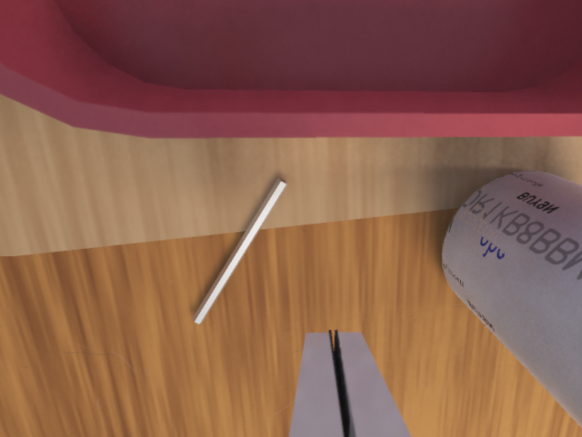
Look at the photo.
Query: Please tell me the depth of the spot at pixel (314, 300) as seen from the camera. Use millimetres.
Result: That's 192 mm.
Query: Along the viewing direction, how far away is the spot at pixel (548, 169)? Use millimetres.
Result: Maybe 183 mm.
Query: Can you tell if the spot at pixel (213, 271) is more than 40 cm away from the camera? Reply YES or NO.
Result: NO
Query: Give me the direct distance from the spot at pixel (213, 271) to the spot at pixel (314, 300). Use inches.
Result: About 1.8 in.
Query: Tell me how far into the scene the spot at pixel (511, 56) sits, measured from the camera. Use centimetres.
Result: It's roughly 16.2 cm from the lens.
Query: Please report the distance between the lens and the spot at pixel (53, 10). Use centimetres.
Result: The depth is 13.2 cm.
